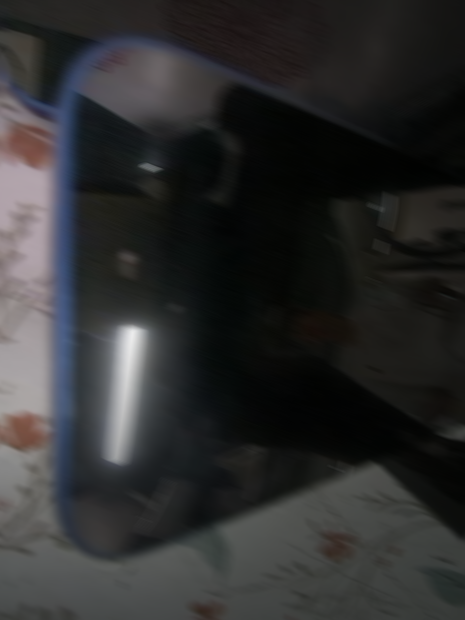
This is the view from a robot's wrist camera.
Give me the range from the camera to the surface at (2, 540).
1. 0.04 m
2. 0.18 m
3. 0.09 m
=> 3.
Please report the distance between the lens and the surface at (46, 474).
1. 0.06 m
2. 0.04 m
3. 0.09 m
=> 3.
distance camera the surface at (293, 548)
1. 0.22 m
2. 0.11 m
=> 2.
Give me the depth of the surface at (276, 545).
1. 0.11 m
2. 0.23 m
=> 1.
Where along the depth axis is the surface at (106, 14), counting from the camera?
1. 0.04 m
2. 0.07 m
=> 2.
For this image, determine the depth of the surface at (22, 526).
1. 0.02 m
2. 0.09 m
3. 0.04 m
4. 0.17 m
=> 2.
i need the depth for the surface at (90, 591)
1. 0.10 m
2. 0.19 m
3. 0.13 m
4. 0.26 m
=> 1.
